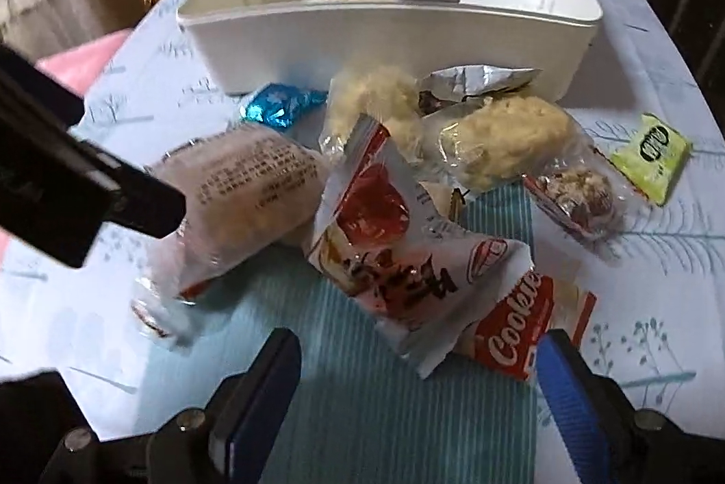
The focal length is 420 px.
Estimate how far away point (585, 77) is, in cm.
34.1
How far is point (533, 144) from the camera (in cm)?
25.8
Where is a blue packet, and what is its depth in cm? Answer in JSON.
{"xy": [274, 106], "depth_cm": 26.8}
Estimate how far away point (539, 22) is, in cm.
24.3
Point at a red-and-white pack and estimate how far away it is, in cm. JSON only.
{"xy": [426, 277], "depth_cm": 16.9}
